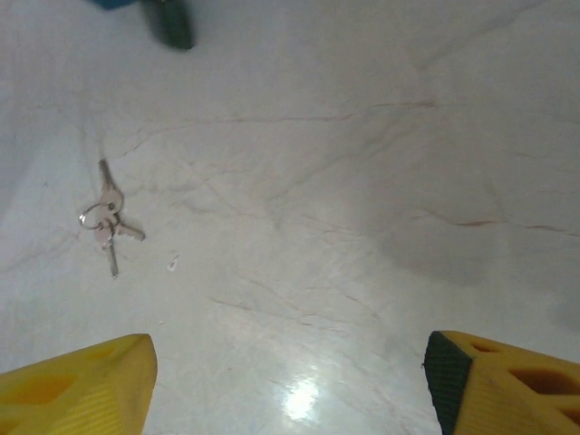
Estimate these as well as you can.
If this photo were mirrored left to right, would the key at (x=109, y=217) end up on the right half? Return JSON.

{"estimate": "yes"}

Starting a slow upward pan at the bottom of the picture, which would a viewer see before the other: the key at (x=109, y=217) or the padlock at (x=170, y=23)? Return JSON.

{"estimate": "the key"}

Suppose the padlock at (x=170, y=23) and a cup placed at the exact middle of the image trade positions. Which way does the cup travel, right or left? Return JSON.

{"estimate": "left"}

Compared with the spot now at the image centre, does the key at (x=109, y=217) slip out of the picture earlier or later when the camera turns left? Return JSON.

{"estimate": "later"}

